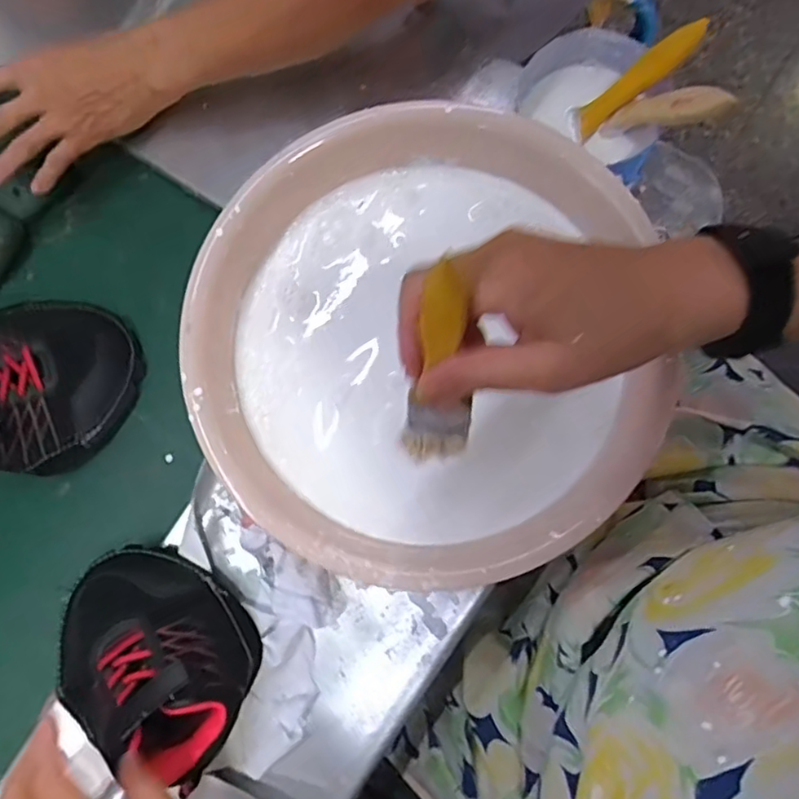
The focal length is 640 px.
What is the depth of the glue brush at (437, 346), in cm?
31.6
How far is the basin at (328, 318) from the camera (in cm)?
42.1
